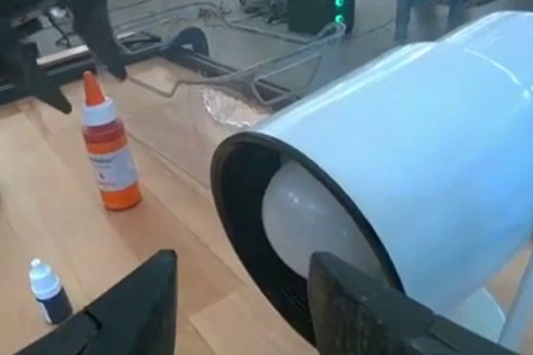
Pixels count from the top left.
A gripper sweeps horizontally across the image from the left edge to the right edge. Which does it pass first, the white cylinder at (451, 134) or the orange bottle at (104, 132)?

The orange bottle

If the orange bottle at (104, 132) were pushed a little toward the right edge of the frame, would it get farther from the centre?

No

